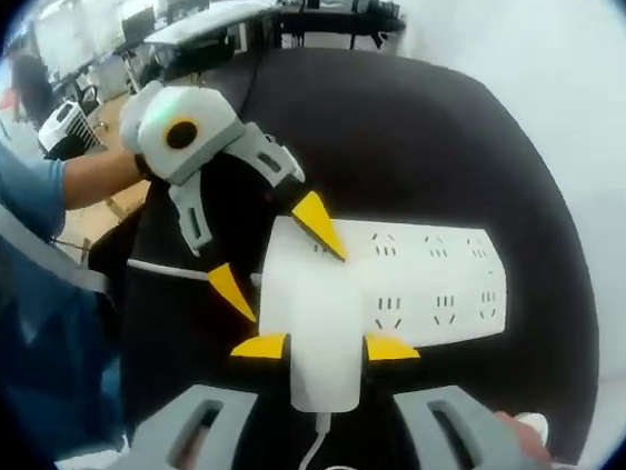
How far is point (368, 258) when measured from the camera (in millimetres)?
163

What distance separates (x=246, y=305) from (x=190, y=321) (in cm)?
6.6

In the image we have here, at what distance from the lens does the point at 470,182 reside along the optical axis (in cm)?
24.5

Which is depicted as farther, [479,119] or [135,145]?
[479,119]

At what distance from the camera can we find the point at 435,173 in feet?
0.809

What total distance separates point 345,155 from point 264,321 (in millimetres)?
196

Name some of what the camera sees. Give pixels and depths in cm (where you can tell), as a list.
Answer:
- white cord (304,468)
- white plug block (320,331)
- black table (446,113): 31.6 cm
- white power strip (435,282): 15.4 cm

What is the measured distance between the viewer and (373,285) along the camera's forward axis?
154mm

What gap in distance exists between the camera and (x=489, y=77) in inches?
15.78

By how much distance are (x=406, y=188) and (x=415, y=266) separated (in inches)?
4.23

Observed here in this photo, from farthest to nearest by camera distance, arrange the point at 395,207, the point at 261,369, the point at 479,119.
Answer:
the point at 479,119 > the point at 395,207 > the point at 261,369

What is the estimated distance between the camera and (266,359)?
0.084m

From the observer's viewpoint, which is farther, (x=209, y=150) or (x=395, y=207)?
(x=395, y=207)

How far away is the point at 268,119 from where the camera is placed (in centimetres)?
28.4

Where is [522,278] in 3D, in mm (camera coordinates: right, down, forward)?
(238, 53, 187)

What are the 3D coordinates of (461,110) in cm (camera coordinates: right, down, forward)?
(27.6, -23.3, 32.9)

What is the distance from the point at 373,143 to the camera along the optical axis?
10.41 inches

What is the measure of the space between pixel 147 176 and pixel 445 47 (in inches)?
38.20
